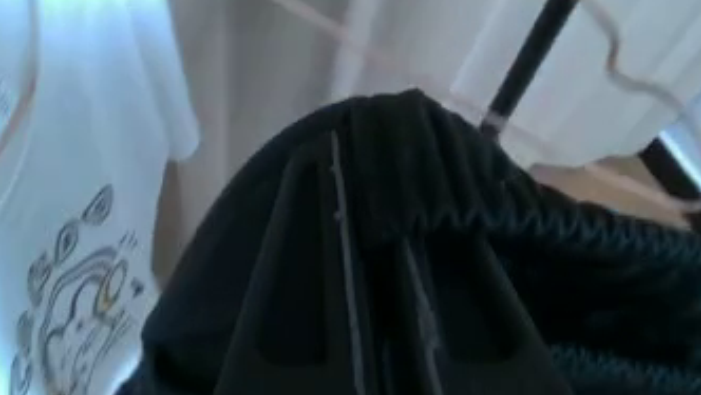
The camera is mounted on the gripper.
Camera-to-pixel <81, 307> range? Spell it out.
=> Fifty-seven centimetres.
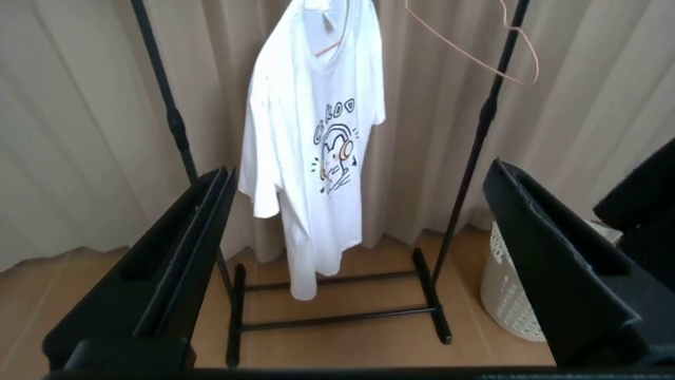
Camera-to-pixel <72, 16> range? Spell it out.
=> Eighty-one centimetres.
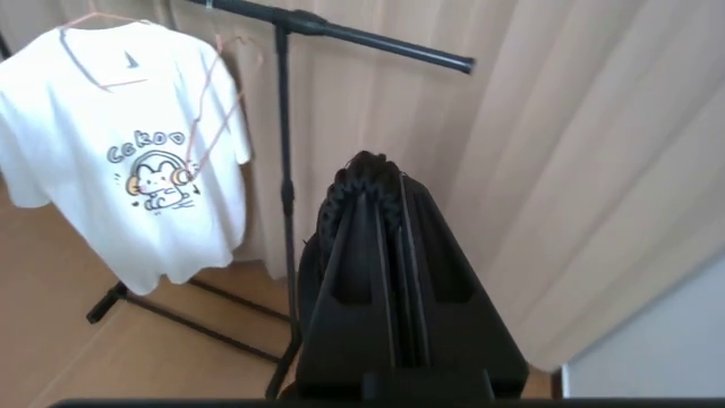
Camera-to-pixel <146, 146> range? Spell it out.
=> Eighty-seven centimetres.
